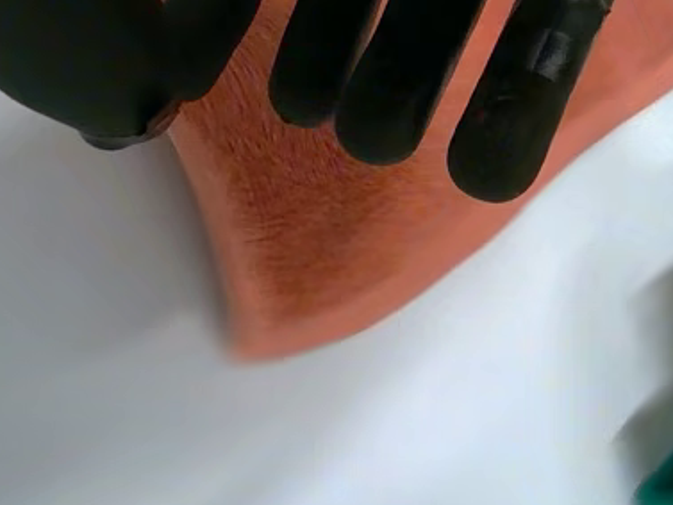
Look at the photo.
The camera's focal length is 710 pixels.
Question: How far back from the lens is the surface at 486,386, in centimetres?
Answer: 25.2cm

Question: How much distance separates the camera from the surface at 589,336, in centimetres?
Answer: 30.1cm

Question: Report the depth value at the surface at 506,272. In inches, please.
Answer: 10.9in

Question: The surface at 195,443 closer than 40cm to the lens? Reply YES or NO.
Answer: YES

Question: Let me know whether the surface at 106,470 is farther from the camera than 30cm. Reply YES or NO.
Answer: NO

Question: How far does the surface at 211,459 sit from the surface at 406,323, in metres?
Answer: 0.083m

